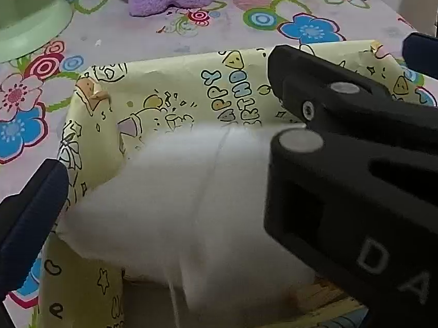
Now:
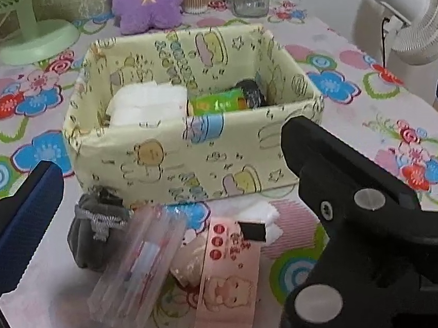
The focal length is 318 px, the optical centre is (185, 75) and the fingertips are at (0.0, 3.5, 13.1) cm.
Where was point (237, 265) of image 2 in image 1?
out of view
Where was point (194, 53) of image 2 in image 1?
[266, 88]
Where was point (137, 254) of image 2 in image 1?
out of view
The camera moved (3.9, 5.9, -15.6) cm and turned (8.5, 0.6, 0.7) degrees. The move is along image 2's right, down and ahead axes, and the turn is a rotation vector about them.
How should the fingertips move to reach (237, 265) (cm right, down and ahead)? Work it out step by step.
Same point in image 1: out of view, so can't triangulate
Depth ~ 19.2 cm
Right of the camera ~ 3.6 cm
Down from the camera ~ 13.4 cm
Offset = (right, down, depth) - fingertips = (3.6, 13.4, 19.2) - (0.0, 3.5, 13.1) = (3.6, 9.9, 6.1) cm
Between the fingers? no
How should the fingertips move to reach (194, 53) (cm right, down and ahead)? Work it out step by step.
Same point in image 1: (266, 88)
Lens distortion: small
Without the rotation = (266, 88) rotated by (-8.5, -0.6, -0.7) degrees = (264, 135)
Disparity in y = 135 - 53 = 82 px
Pixels from centre = 135 - 75 = 60 px
Depth = (focal length * move down - pixels from centre * move ahead) / disparity = (318 * 5.9 - 60 * (-15.6)) / 82 = (1876.2 - (-936)) / 82 = 2812.2 / 82 = 34.3 cm
Right of the camera = (x - centre x) * depth / focal length = (194 - 185) * 34.3 / 318 = 1.0 cm
Down from the camera = (y - centre y) * depth / focal length = (53 - 75) * 34.3 / 318 = -2.4 cm
Offset = (right, down, depth) - fingertips = (1.0, -2.4, 34.3) - (0.0, 3.5, 13.1) = (1.0, -5.9, 21.2) cm
Between the fingers? no
